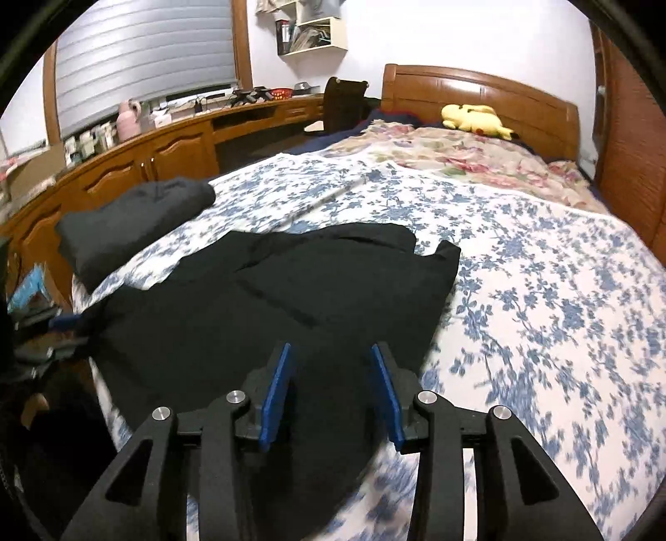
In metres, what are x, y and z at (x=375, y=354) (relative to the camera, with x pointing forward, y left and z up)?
(0.106, -0.019, -0.027)

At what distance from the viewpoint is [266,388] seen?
0.277ft

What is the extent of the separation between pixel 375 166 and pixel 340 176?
12.9cm

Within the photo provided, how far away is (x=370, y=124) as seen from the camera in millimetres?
1332

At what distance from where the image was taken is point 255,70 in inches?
53.38

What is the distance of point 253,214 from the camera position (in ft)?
1.603

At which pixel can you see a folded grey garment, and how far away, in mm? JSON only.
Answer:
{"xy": [137, 217], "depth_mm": 426}

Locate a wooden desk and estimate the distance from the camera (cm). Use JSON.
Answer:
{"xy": [167, 146], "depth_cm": 86.5}

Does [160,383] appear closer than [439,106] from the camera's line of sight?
Yes

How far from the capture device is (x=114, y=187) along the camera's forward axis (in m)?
0.743

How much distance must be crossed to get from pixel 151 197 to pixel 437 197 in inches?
25.15

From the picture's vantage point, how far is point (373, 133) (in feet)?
3.959

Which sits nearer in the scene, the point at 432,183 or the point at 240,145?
the point at 432,183

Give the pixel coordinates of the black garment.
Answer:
(291,291)

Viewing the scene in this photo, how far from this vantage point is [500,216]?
0.458 metres

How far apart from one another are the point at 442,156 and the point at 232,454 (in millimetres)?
1115

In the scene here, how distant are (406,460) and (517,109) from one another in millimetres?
1815

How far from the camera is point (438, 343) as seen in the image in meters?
0.240

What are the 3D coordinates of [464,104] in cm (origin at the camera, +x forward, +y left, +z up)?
(116.7, -83.1, 113.8)

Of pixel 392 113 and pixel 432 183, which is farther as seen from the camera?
pixel 392 113
